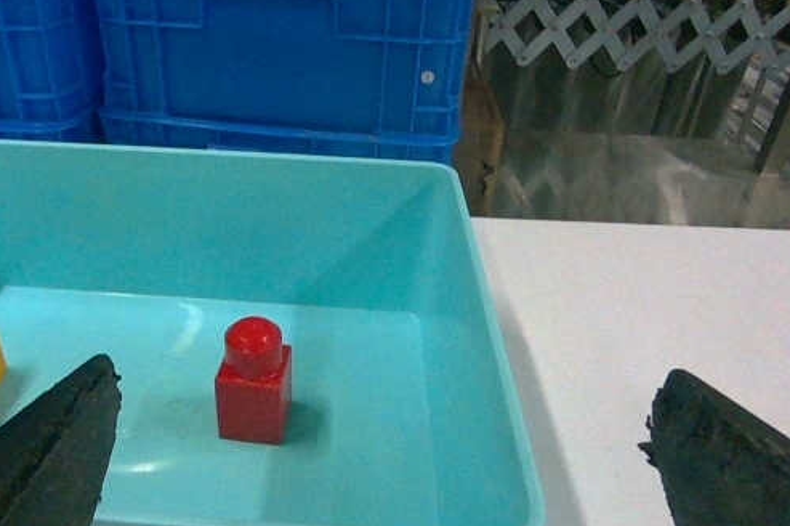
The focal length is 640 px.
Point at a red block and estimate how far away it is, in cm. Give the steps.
Position in the image: (257, 380)
Opposite edges: (253, 316), (253, 441)
Apparent size = 441 - 316 = 125 px
True size ~ 6.0 cm
Depth = focal length * true size / apparent size = 640 * 6.0 / 125 = 30.7 cm
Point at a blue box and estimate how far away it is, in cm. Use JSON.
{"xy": [492, 368], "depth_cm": 21.9}
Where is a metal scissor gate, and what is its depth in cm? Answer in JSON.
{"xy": [638, 29], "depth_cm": 126.0}
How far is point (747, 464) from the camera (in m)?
0.080
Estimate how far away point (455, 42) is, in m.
0.503
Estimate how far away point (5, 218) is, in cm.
39.0
